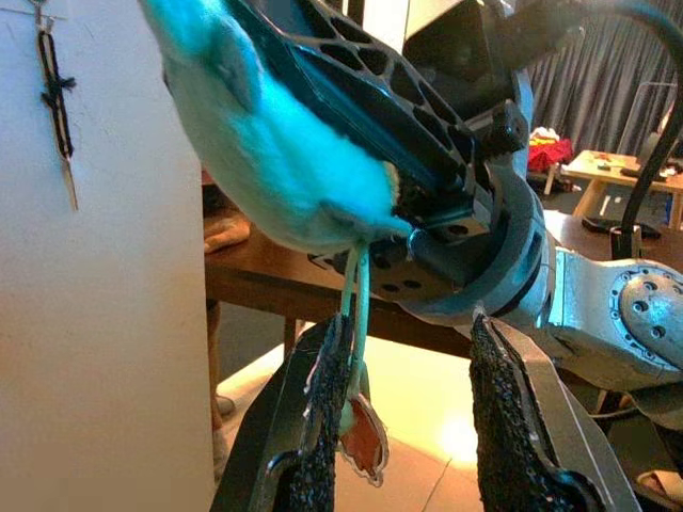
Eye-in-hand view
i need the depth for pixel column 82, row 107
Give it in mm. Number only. 390
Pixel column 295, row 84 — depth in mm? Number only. 77
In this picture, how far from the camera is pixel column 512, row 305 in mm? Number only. 169
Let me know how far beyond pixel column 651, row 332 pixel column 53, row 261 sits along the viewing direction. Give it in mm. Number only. 198
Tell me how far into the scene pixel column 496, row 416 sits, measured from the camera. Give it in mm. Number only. 82
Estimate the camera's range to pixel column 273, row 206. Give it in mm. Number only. 89
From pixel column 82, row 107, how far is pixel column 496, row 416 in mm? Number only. 441
